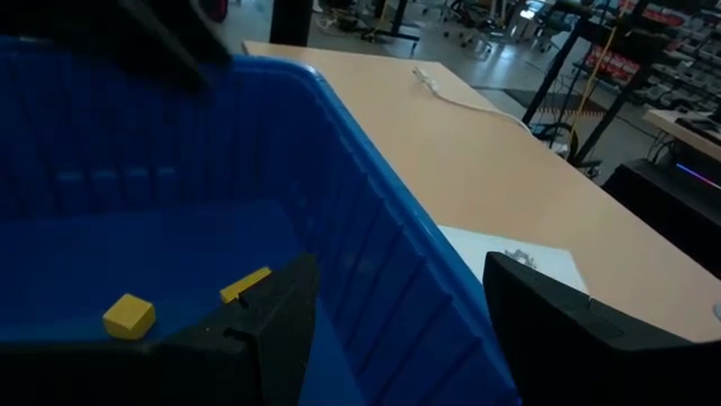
To line the yellow block at pixel [128, 319] up with the gripper, the robot's other arm would have to move it in this image to the right.
Best lateral move for the gripper to clear the blue bin at pixel [171, 187]: right.
Vertical direction of the yellow block at pixel [128, 319] from the blue bin at pixel [171, 187] in the frame: down
